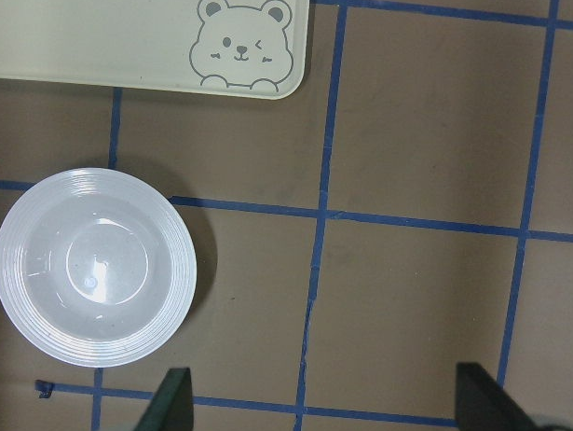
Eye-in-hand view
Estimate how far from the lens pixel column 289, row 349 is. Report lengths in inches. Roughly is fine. 20 inches
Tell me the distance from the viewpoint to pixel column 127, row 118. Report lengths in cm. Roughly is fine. 49 centimetres
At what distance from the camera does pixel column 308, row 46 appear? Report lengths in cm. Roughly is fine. 49 centimetres
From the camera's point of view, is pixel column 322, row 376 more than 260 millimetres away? yes
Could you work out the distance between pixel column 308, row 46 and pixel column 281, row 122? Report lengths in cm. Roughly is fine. 9 centimetres
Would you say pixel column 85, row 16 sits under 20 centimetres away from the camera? no
